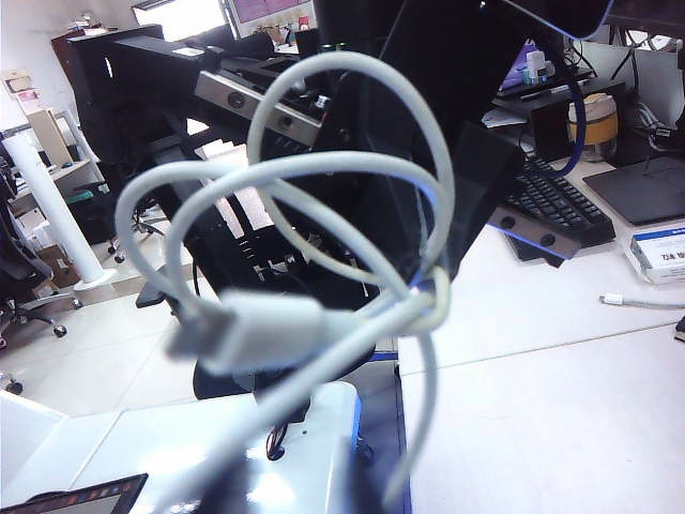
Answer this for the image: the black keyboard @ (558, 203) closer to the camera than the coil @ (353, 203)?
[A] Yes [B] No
B
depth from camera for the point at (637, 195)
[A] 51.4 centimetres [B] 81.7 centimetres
B
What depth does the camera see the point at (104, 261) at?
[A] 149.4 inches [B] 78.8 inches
A
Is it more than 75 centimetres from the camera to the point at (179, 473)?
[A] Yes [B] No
B
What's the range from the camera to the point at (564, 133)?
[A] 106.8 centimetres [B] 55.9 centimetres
A
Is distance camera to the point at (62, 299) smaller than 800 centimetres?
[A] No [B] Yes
B
